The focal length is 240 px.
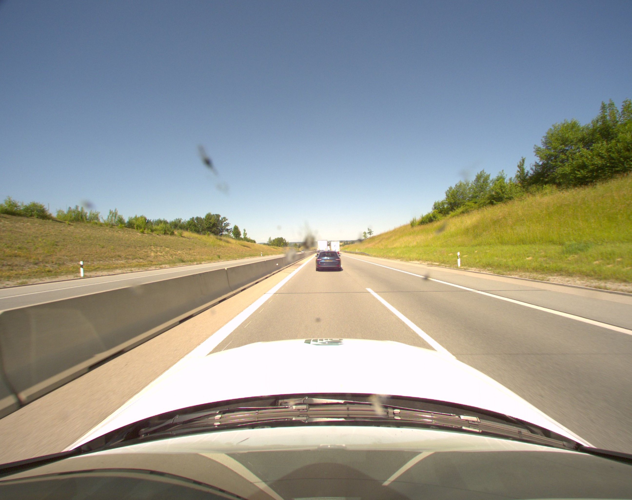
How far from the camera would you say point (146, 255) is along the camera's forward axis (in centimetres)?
2834

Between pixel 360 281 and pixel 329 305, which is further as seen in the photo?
pixel 360 281

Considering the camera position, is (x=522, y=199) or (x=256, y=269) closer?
(x=256, y=269)

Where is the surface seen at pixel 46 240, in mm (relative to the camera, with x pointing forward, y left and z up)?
(20724, 24028, 733)

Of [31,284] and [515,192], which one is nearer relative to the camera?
[31,284]

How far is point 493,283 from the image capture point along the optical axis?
32.9 ft

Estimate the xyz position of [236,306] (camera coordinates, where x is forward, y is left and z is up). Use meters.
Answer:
(6.48, 2.29, -1.56)

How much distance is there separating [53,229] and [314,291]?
100 ft

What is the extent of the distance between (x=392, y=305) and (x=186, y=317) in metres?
5.15

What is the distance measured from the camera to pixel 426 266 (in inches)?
759

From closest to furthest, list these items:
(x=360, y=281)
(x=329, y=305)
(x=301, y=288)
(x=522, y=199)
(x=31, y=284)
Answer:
(x=329, y=305)
(x=301, y=288)
(x=360, y=281)
(x=31, y=284)
(x=522, y=199)

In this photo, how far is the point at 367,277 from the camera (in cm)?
1229

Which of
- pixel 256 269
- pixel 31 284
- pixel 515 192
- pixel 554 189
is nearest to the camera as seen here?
pixel 256 269

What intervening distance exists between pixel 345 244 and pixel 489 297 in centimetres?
6396

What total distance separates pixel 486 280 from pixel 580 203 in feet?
38.1

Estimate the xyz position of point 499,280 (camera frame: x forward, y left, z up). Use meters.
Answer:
(10.95, -8.28, -1.45)

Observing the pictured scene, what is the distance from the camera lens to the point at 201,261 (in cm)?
3435

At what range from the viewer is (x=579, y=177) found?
62.7 feet

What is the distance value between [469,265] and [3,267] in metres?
30.8

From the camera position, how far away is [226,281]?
8402 millimetres

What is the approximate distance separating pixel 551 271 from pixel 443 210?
4113 cm

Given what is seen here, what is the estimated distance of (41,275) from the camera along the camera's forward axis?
51.7 ft

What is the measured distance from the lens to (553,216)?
1624cm
